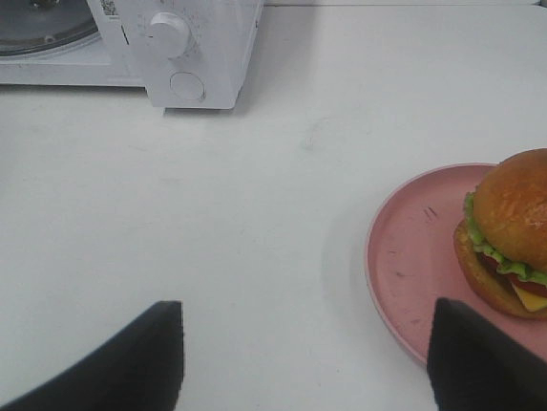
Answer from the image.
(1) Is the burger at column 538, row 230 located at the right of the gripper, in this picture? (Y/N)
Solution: Y
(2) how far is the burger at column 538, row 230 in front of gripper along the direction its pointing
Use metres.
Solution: roughly 0.160 m
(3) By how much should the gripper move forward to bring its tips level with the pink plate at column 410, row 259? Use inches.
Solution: roughly 9.7 in
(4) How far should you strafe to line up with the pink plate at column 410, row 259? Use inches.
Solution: right: 3.6 in
